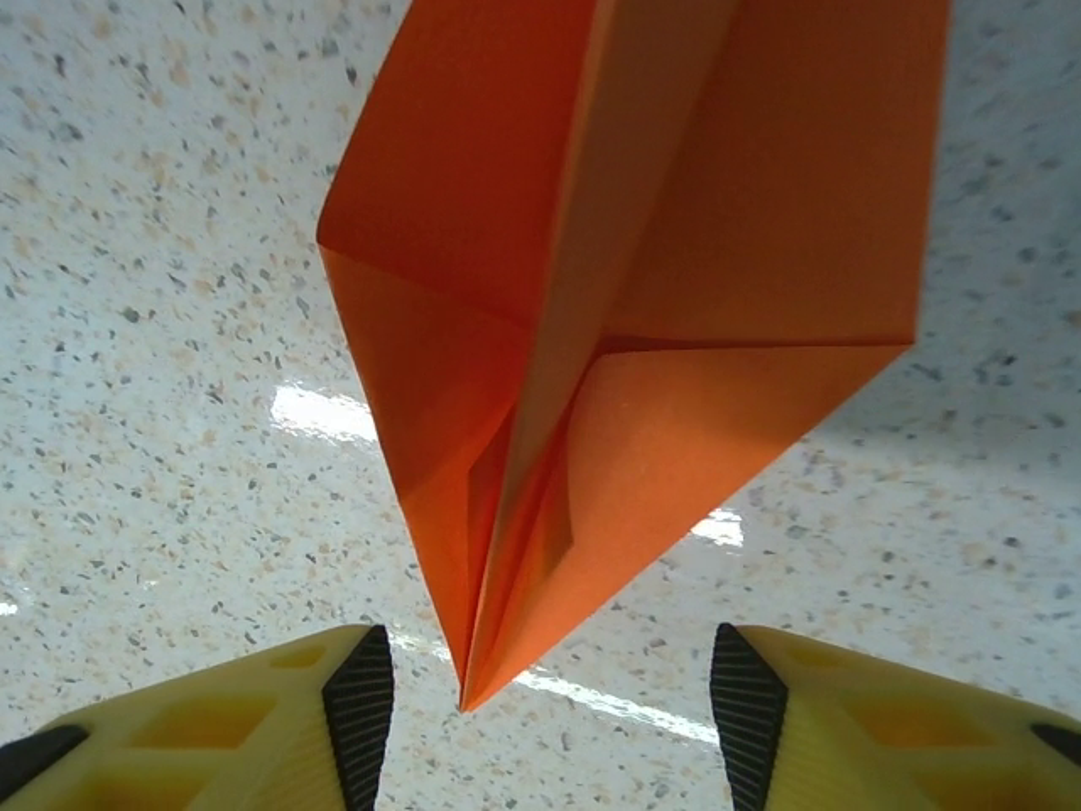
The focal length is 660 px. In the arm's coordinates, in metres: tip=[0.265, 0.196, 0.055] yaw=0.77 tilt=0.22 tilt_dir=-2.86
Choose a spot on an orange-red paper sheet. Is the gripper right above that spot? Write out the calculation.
Orange-red paper sheet: pixel (733, 291)
Where the gripper would land: (590, 521)
Offset right in the picture ≈ 0.023 m
Offset up in the picture ≈ 0.046 m
Picture right, in the arm's axes = (cos(yaw), sin(yaw)) = (cos(0.77), sin(0.77)) = (0.718, 0.696)
Picture up, in the arm's axes = (-sin(yaw), cos(yaw)) = (-0.696, 0.718)
Move = offset right * picture right + offset up * picture up = 0.023 * (0.718, 0.696) + 0.046 * (-0.696, 0.718) = (-0.016, 0.049) m
New position = tip + move = (0.265, 0.196) + (-0.016, 0.049) = (0.249, 0.245) m
Distance to move = sqrt((-0.016)^2 + 0.049^2) = 0.052 m
Lined up (within 0.02 m)? 0.052 >= 0.02, so no
